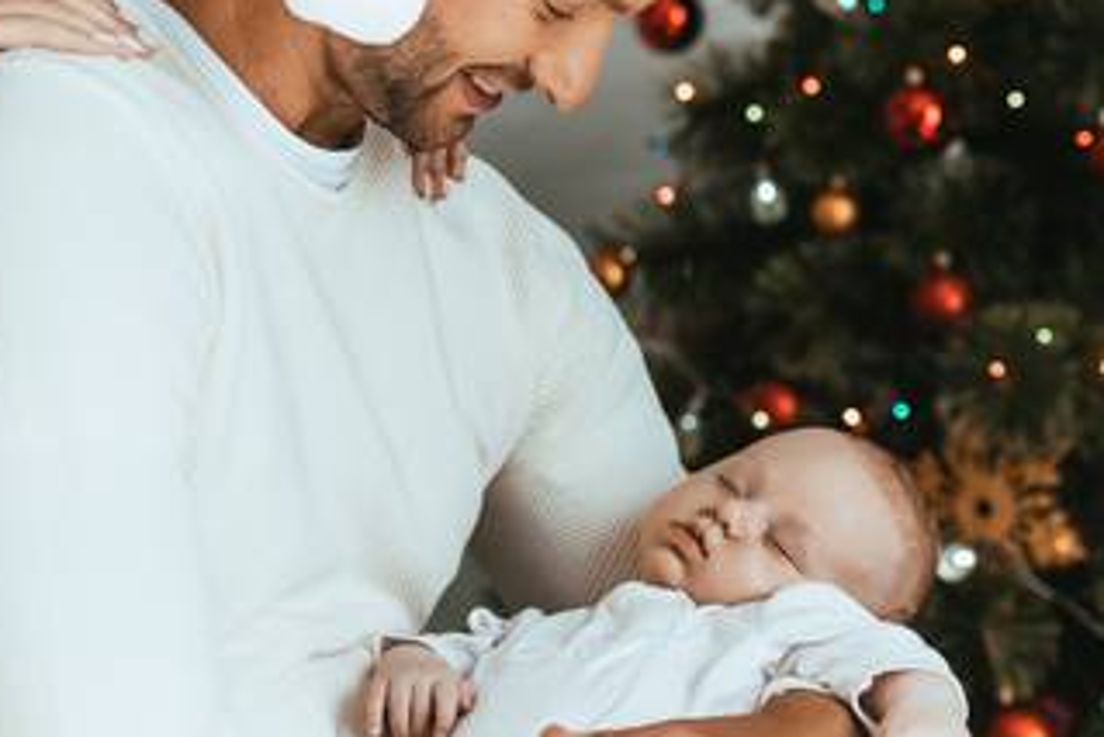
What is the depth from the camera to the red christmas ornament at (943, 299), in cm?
233.6
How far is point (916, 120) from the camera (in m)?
2.350
